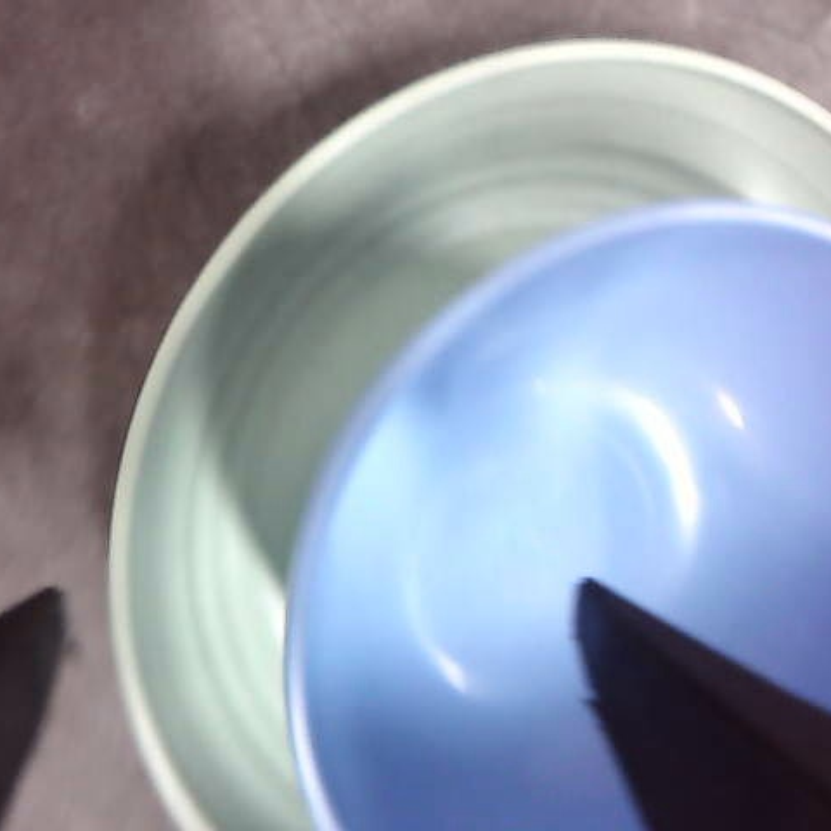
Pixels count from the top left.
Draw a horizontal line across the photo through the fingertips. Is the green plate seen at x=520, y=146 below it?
no
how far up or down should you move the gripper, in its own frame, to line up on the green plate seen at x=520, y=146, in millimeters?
up 66 mm
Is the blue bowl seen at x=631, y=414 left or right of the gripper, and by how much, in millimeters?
right 68 mm
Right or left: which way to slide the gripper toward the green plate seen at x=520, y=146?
right
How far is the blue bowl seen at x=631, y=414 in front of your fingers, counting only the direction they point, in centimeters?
around 6.2 cm
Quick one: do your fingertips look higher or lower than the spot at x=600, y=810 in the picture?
higher
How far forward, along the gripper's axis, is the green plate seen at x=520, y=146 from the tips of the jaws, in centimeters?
around 6.5 cm
